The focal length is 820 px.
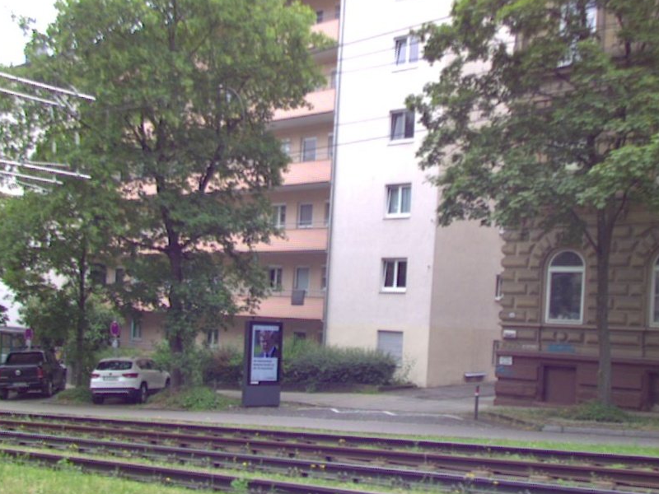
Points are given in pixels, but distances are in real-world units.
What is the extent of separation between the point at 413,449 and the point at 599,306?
1242 cm

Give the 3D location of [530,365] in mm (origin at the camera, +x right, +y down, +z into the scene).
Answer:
(5925, 3393, 24085)

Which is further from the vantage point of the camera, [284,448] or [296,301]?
[296,301]

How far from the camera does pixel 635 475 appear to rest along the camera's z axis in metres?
8.95

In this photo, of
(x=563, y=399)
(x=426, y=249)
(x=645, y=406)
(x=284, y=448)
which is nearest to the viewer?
(x=284, y=448)

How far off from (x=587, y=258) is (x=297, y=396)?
11.9 meters

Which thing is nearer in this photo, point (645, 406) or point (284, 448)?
point (284, 448)

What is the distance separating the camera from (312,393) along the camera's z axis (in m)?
29.6

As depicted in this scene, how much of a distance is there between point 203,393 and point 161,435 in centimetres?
1059

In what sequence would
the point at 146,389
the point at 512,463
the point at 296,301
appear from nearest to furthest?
the point at 512,463, the point at 146,389, the point at 296,301

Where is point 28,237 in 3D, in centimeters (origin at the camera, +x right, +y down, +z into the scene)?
(-911, -26, 2491)

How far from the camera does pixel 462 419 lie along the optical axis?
71.4ft

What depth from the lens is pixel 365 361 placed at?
29.1m

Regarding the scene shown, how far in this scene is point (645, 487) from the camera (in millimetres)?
8811

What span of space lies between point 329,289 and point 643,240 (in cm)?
1375

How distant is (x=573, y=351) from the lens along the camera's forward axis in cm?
2343

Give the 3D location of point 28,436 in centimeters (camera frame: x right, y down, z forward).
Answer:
(-583, 357, 1558)

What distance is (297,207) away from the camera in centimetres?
3682

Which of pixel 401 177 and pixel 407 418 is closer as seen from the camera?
pixel 407 418

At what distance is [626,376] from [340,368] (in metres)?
10.5

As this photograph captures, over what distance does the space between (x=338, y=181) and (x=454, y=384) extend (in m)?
9.11

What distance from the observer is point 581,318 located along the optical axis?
80.7ft

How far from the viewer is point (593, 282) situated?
2324cm
